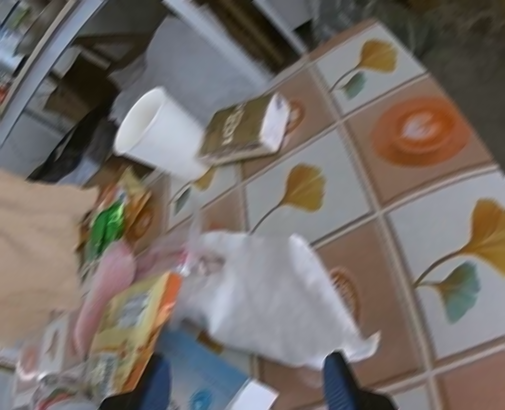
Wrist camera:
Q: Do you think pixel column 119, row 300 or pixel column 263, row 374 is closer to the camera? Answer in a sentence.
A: Between pixel column 119, row 300 and pixel column 263, row 374, the one that comes first in depth is pixel column 263, row 374.
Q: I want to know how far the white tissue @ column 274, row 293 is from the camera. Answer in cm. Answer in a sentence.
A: The range from the camera to the white tissue @ column 274, row 293 is 20.7 cm.
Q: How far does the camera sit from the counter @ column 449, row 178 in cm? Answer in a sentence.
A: Relative to the camera, the counter @ column 449, row 178 sits at a depth of 18.8 cm.
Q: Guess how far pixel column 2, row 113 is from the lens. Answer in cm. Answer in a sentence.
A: Pixel column 2, row 113 appears at a camera distance of 78.3 cm.
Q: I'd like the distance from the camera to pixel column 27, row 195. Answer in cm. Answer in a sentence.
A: Relative to the camera, pixel column 27, row 195 sits at a depth of 22.6 cm.
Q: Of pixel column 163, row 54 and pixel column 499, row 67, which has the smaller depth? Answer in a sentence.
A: Measured from the camera, the closer of pixel column 163, row 54 and pixel column 499, row 67 is pixel column 499, row 67.
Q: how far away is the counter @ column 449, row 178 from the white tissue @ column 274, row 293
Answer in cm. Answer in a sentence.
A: The segment joining the white tissue @ column 274, row 293 and the counter @ column 449, row 178 has a length of 12.1 cm.
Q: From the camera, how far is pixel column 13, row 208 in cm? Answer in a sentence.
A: From where the picture was taken, pixel column 13, row 208 is about 21.8 cm away.
